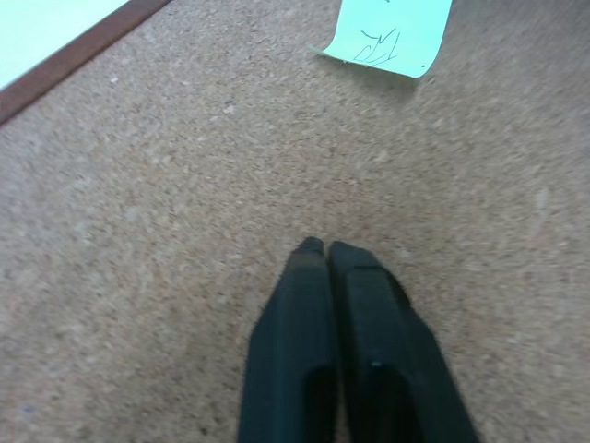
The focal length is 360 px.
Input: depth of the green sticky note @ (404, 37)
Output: 153 mm.
